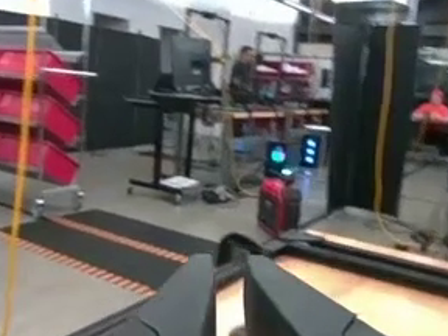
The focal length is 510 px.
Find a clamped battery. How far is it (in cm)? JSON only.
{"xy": [279, 198], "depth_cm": 373.5}
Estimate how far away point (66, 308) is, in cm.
232.3
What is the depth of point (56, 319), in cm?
221.5
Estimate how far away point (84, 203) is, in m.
4.222
